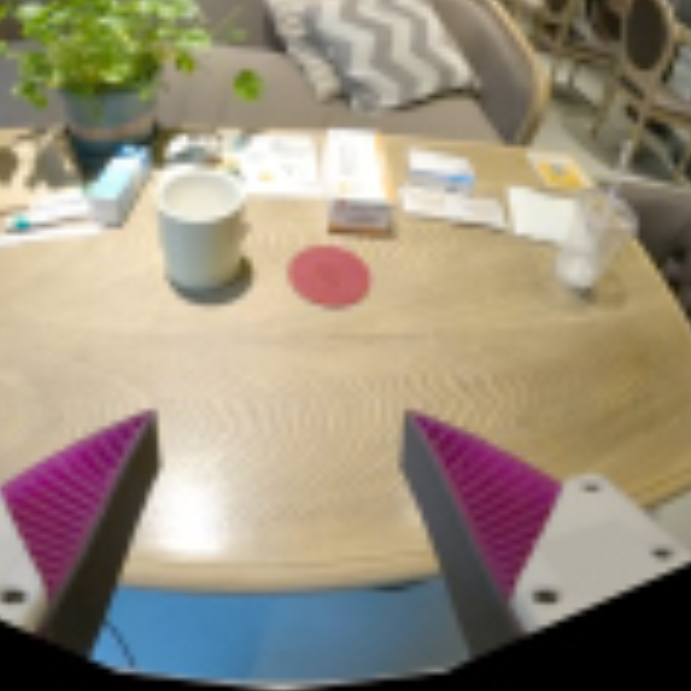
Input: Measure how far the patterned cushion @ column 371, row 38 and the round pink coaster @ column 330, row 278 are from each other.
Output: 98.3cm
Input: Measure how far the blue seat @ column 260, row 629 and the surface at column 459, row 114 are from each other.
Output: 135.8cm
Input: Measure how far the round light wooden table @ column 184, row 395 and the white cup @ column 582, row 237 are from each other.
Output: 46.3cm
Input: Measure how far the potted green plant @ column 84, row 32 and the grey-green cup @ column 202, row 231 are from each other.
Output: 30.6cm
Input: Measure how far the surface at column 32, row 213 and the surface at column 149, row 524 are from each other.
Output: 39.9cm
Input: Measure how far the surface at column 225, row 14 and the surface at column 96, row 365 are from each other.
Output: 132.7cm
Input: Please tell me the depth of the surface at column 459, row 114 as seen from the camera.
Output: 127.5cm
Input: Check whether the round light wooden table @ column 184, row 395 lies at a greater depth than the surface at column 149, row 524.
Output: yes
